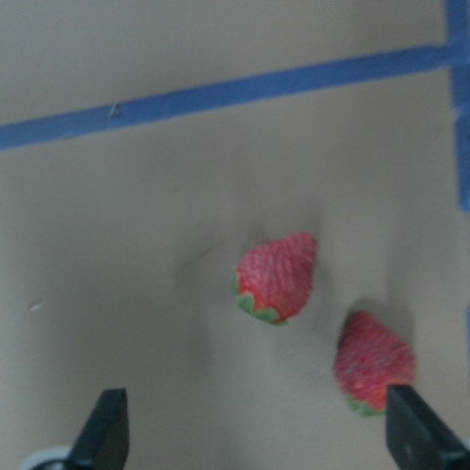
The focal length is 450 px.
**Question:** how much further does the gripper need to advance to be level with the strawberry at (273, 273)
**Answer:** 2.2 centimetres in the pointing direction.

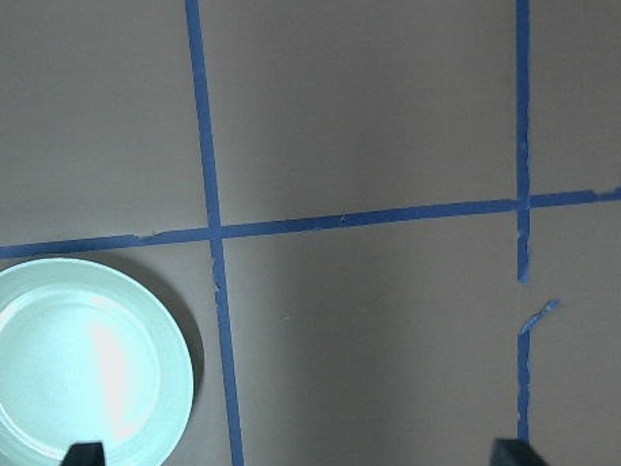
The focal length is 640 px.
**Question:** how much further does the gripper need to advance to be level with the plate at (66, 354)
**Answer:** 34.1 centimetres in the pointing direction.

